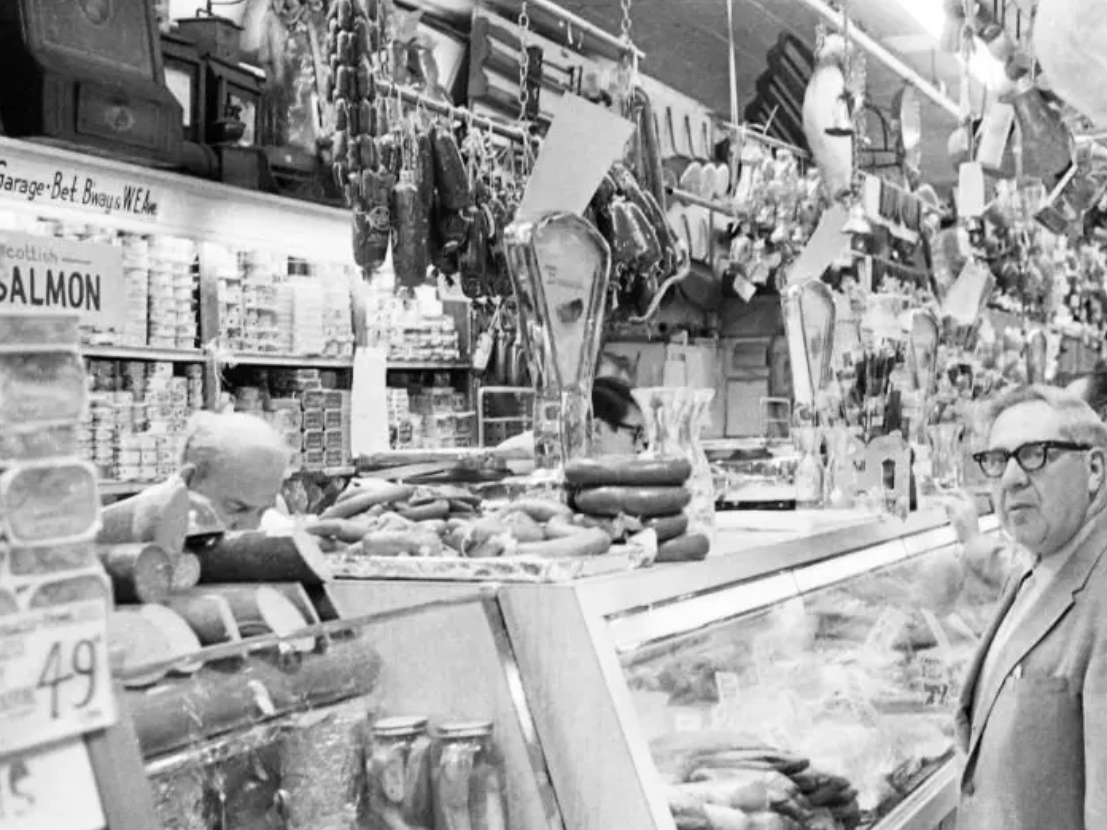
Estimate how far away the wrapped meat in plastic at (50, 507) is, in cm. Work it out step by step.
Edge pixels: (2, 500), (100, 500)
True span ≈ 6.5 cm
Apparent span = 100 − 2 = 98 px
Focal length ≈ 1530 px
Distance = focal length × true span / apparent span = 1530 × 6.5 / 98 = 101.5 cm
